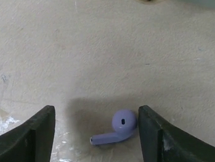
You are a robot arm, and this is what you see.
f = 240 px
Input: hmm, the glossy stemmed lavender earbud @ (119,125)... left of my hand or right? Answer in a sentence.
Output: The lateral correction needed for the glossy stemmed lavender earbud @ (119,125) is to the right.
